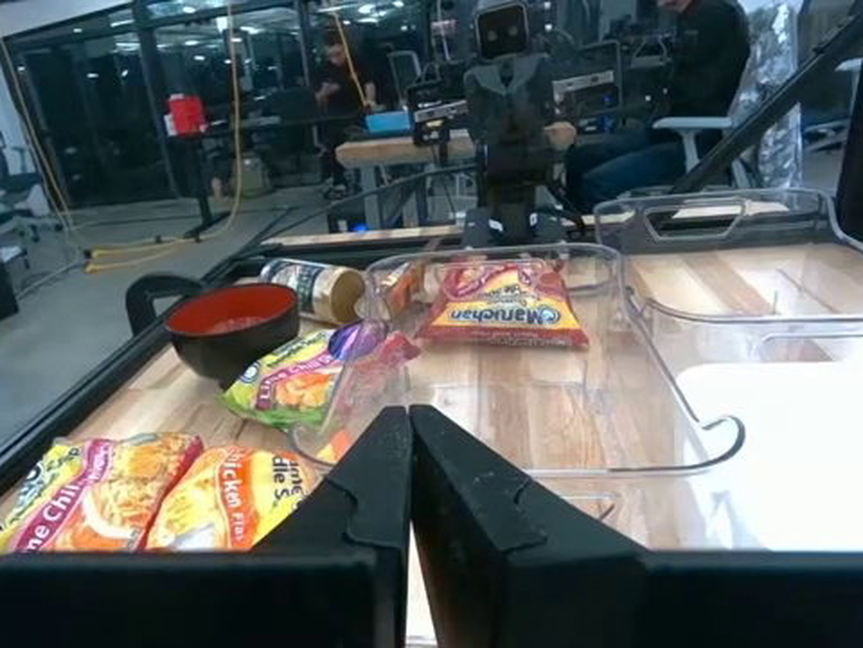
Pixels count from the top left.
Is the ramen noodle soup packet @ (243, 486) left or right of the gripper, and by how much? 0.075 meters to the left.
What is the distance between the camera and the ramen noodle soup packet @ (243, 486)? 0.318 meters.
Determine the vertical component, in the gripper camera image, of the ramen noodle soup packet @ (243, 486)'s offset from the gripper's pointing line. 0.134 meters down.
